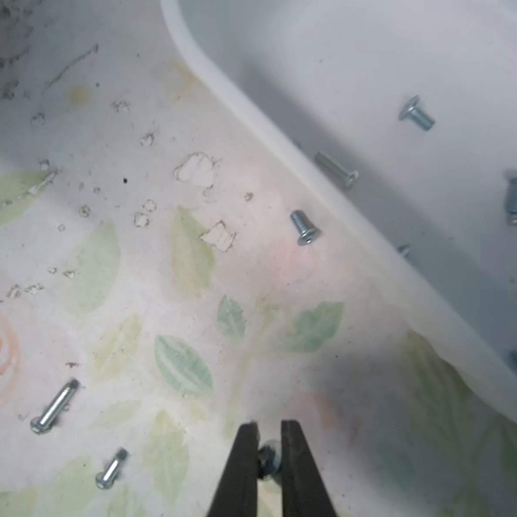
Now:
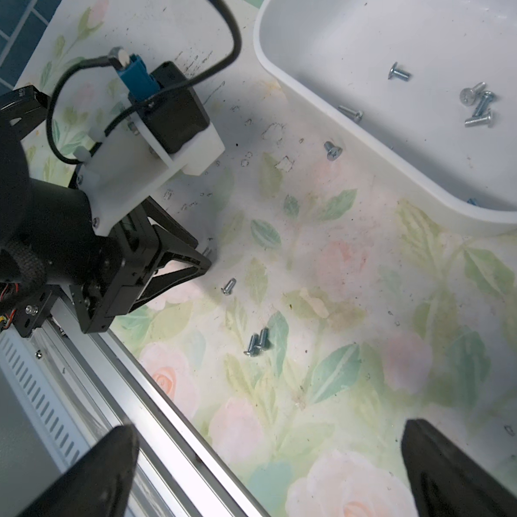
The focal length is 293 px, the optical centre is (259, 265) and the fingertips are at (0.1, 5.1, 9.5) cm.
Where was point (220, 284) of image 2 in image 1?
[96, 458]
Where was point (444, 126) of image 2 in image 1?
[480, 218]
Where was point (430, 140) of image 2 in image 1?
[459, 240]
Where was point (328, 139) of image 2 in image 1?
[298, 207]
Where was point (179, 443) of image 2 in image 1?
out of view
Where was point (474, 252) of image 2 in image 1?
[515, 430]
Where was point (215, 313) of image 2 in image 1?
[86, 513]
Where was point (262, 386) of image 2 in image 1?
out of view
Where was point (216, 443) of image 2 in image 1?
out of view
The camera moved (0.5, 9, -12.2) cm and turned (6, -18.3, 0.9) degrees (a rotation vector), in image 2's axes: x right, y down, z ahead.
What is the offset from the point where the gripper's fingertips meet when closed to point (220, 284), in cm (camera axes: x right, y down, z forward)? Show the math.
In image 1: (96, 458)
Lens distortion: small
With the camera's turn undone = (96, 458) rotated by (-6, 18.3, -0.9) degrees = (199, 481)
Disparity in y = 481 - 284 = 197 px
Pixels from centre = 481 - 265 = 216 px
Depth = (focal length × move down - pixels from centre × move ahead) / disparity = (293 × 9 - 216 × (-12.2)) / 197 = (2637 - (-2635.2)) / 197 = 5272.2 / 197 = 26.8 cm
Right of the camera = (x - centre x) × depth / focal length = (220 - 259) × 26.8 / 293 = -3.6 cm
Down from the camera = (y - centre y) × depth / focal length = (284 - 265) × 26.8 / 293 = 1.7 cm
Offset = (right, down, depth) - fingertips = (-3.6, 1.7, 26.8) - (0.1, 5.1, 9.5) = (-3.7, -3.4, 17.3) cm
Between the fingers? no
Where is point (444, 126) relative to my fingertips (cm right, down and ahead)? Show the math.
In image 1: (480, 218)
Lens distortion: small
With the camera's turn undone = (480, 218) rotated by (-6, 18.3, -0.9) degrees = (675, 231)
Disparity in x = 675 - 444 = 231 px
Pixels from centre = 675 - 259 = 416 px
Depth = (focal length × move right - pixels from centre × move ahead) / disparity = (293 × 0.5 - 416 × (-12.2)) / 231 = (146.5 - (-5075.2)) / 231 = 5221.7 / 231 = 22.6 cm
Right of the camera ≈ 14.3 cm
Down from the camera ≈ -10.0 cm
Offset = (right, down, depth) - fingertips = (14.3, -10.0, 22.6) - (0.1, 5.1, 9.5) = (14.2, -15.1, 13.1) cm
Between the fingers? no
